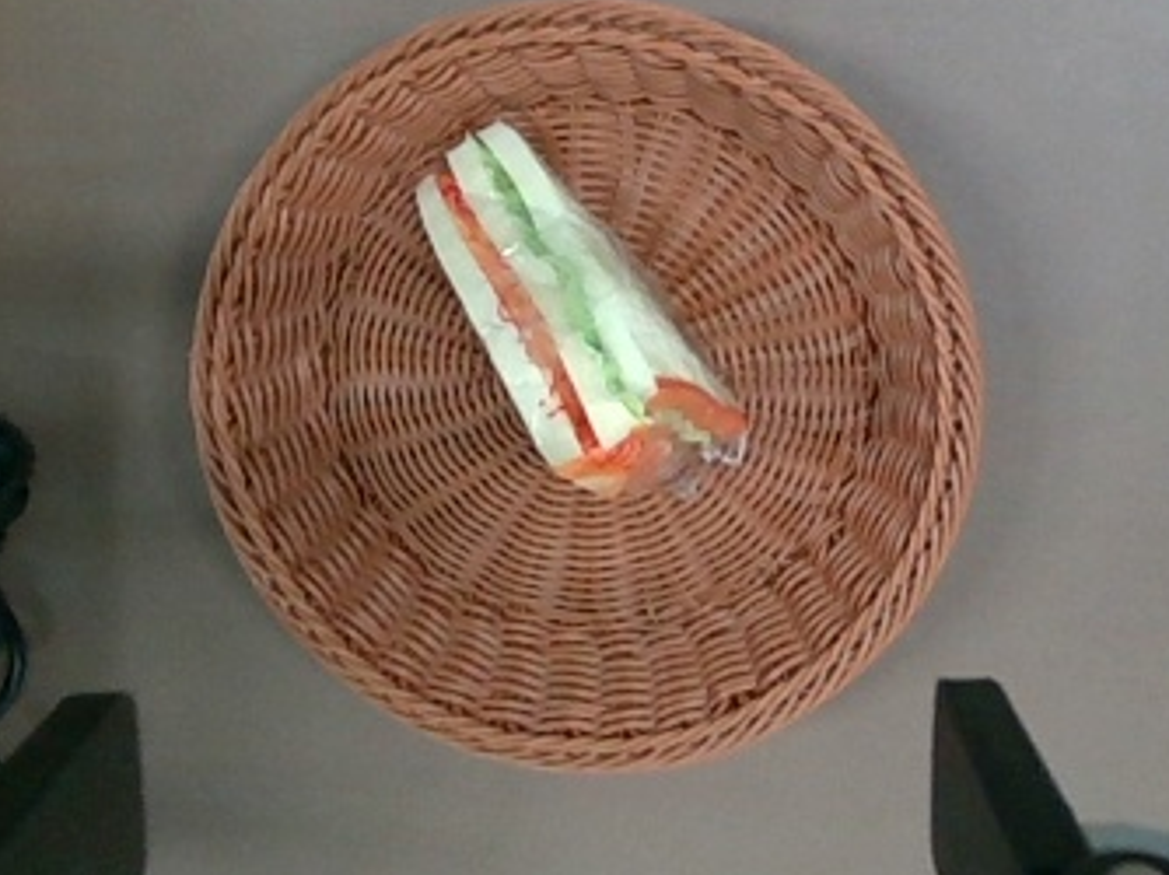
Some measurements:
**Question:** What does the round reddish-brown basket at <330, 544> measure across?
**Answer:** about 0.292 m

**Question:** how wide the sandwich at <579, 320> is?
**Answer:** about 0.057 m

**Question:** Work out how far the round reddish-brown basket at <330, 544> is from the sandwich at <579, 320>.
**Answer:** about 0.172 m

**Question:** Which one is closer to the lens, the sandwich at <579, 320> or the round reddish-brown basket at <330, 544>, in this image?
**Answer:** the sandwich

